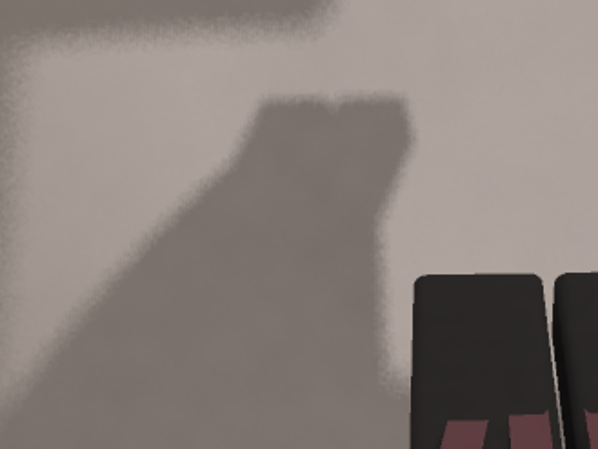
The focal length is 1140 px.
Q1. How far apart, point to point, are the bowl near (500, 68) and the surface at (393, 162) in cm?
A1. about 2.3cm

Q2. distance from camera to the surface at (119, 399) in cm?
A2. about 15.0cm

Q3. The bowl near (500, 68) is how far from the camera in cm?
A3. about 17.3cm

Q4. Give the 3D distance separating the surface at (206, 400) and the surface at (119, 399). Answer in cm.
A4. about 1.2cm

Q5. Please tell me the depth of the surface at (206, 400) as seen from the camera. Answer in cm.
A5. about 15.6cm

